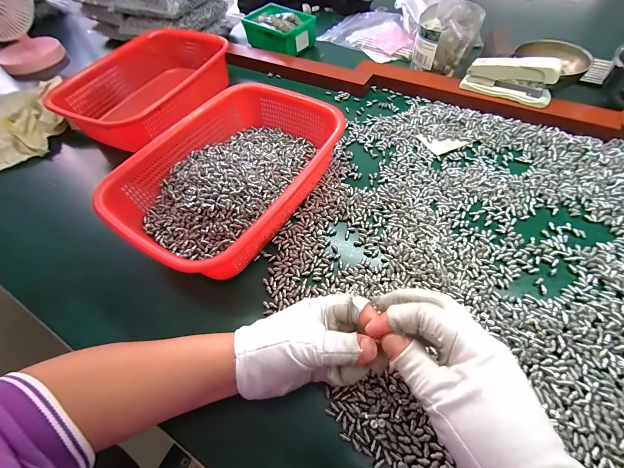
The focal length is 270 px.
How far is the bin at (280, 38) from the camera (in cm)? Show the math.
Edges: (240, 20), (316, 37)
Real size ~ 17.5 cm
Size in the image = sqrt((316 - 240)**2 + (37 - 20)**2) = 78 px
Distance = focal length * real size / size in the image = 270 * 17.5 / 78 = 60.6 cm
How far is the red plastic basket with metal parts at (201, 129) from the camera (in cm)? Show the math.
Edges: (291, 91), (148, 256)
Real size ~ 28.9 cm
Size in the image = sqrt((291 - 148)**2 + (256 - 91)**2) = 218 px
Distance = focal length * real size / size in the image = 270 * 28.9 / 218 = 35.8 cm
